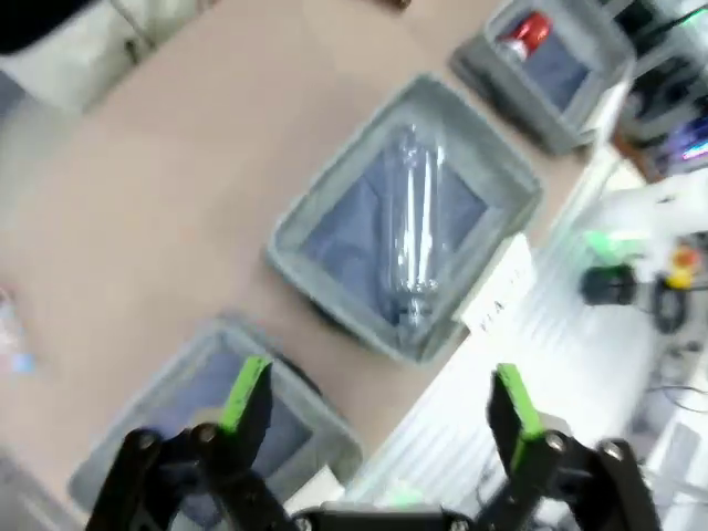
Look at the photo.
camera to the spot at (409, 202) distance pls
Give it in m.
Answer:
0.499 m.
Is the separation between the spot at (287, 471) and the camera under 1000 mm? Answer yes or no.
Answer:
Yes.
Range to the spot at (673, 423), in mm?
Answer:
649 mm.
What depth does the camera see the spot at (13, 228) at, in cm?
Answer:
41.3 cm.
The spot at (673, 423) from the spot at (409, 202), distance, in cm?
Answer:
79.0 cm.
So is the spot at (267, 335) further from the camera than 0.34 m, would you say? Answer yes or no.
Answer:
Yes.
